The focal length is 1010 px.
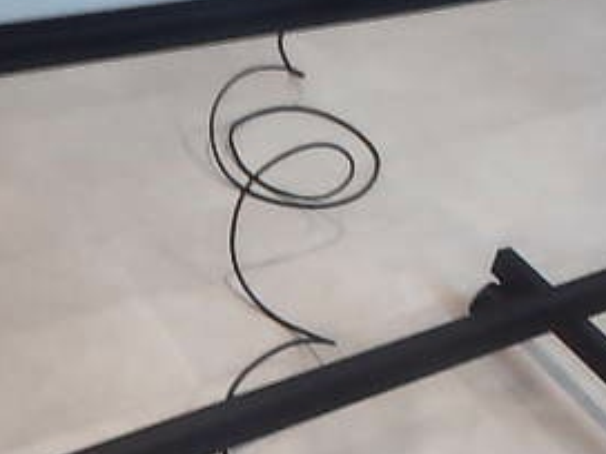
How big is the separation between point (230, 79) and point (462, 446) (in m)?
0.851

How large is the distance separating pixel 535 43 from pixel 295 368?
1107 mm

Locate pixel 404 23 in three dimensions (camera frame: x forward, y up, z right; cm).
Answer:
(209.0, 40.8, 20.1)

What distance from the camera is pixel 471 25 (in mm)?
2127

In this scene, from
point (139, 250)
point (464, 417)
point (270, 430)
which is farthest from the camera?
point (139, 250)

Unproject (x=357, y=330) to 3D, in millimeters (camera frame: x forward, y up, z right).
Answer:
(1343, -137, 72)

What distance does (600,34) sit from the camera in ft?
7.155

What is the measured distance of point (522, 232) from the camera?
1583 mm

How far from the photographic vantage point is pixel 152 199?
150.0 centimetres

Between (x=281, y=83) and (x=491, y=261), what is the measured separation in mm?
541

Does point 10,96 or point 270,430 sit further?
point 10,96

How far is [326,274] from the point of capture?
4.667ft

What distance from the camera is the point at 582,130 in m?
1.861

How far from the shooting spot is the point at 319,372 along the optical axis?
0.822m

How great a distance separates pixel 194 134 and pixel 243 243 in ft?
0.918

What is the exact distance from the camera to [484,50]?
2056 millimetres

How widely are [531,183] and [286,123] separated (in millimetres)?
412

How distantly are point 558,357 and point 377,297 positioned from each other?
248 millimetres

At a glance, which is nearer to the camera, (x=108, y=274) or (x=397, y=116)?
(x=108, y=274)

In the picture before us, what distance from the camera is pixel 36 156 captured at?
153.5 centimetres

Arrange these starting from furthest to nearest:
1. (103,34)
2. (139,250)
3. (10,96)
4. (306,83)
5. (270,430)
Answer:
(306,83)
(10,96)
(139,250)
(270,430)
(103,34)

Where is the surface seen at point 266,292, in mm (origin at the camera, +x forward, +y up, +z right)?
(1372, -89, -50)
